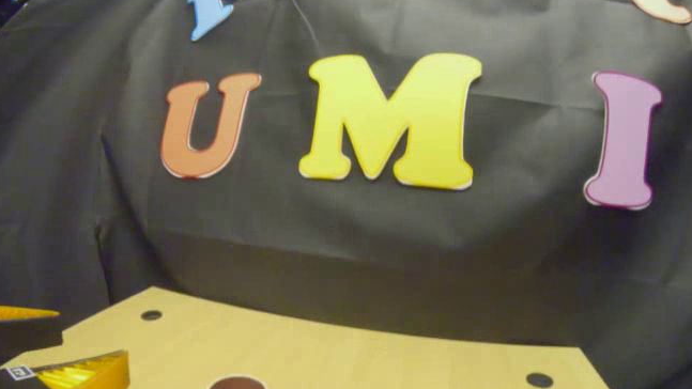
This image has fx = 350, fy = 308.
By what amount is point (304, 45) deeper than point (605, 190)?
roughly 26.5 cm
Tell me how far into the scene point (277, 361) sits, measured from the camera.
roughly 52.5 cm
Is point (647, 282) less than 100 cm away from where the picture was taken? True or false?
true
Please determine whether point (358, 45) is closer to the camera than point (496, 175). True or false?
false
